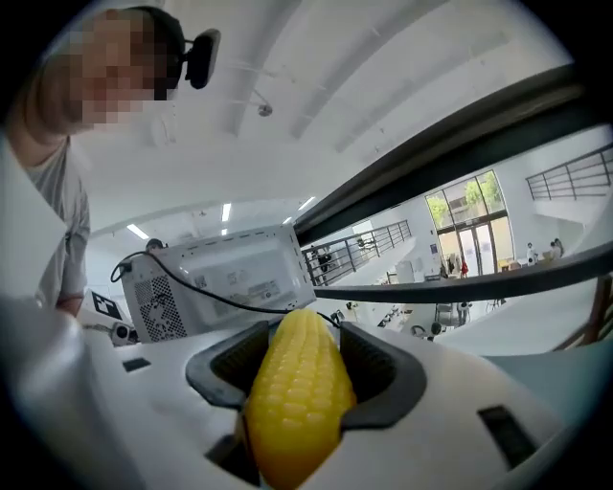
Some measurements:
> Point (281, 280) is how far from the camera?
Point (281, 280) sits about 0.31 metres away.
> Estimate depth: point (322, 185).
3.09 metres.
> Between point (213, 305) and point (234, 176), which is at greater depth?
It's point (234, 176).
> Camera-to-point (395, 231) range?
The depth is 4.86 metres.
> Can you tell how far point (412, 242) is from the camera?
It's 5.02 metres away.
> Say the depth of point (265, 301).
Somewhere near 0.28 metres.
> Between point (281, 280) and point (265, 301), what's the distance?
Around 0.06 metres, point to point.
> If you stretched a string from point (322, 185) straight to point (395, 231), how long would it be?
About 3.53 metres.
